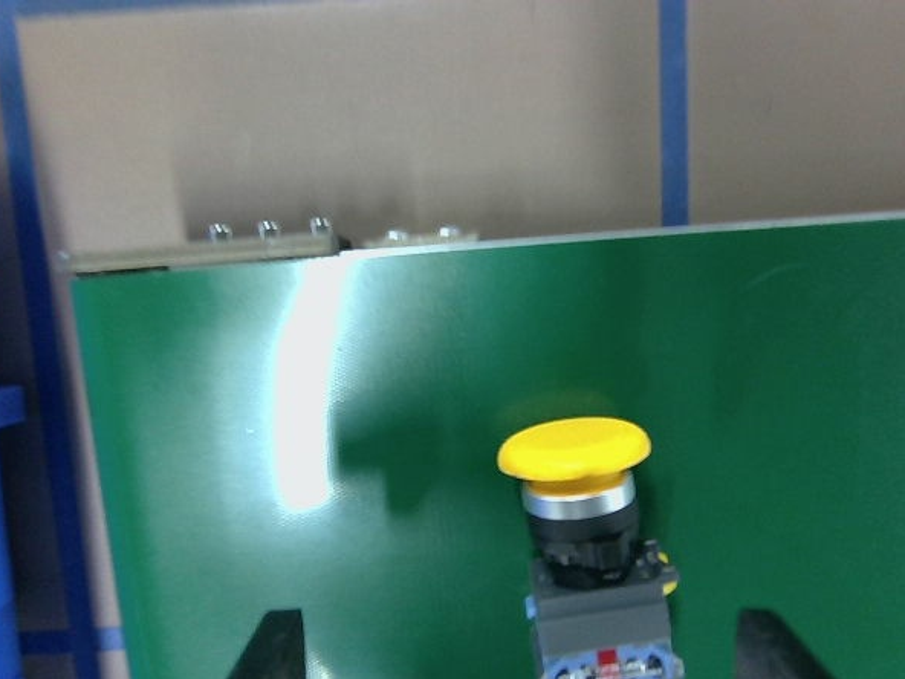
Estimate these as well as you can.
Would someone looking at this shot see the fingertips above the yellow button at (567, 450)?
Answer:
no
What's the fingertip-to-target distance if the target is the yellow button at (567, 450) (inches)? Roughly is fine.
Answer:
about 2 in
